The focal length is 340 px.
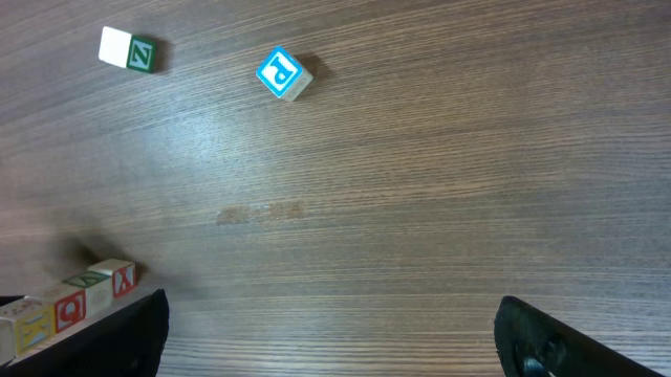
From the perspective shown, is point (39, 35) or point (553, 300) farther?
point (39, 35)

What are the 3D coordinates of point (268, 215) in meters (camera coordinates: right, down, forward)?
(-0.059, 0.026, 0.318)

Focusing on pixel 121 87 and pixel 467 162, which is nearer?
pixel 467 162

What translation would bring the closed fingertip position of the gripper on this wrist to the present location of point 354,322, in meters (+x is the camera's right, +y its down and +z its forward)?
(0.021, 0.089, 0.218)

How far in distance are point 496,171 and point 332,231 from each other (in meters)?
0.145

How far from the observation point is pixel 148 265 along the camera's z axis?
14.07 inches

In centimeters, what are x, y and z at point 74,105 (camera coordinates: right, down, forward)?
(-26.8, -8.6, 35.1)

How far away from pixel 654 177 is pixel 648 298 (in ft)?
0.305

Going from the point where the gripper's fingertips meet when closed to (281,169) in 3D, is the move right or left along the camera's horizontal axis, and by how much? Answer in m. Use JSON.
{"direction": "left", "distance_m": 0.046}

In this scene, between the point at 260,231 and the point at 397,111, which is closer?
the point at 397,111

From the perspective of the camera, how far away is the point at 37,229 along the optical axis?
38.7 cm

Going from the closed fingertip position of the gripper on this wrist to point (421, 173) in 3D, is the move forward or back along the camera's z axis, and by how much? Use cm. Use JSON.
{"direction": "forward", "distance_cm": 18.7}

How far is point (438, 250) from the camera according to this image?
0.942 ft

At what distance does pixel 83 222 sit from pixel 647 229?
20.51 inches

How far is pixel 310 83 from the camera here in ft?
0.959

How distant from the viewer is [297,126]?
300mm

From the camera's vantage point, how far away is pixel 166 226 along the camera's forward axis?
346 millimetres

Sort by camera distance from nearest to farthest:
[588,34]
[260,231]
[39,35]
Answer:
[588,34] < [260,231] < [39,35]

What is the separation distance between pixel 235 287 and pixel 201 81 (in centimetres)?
20.1

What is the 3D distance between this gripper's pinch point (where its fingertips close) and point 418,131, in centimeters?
21.2

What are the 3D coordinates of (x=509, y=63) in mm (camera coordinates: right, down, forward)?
(134, -94, 256)

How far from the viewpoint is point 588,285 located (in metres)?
0.264

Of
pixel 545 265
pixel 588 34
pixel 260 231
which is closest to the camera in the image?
pixel 588 34

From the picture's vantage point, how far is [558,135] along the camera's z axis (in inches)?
10.03

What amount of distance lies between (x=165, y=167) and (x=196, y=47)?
0.119m

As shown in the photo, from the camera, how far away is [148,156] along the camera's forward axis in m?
0.339

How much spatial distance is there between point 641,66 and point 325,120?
0.761 ft
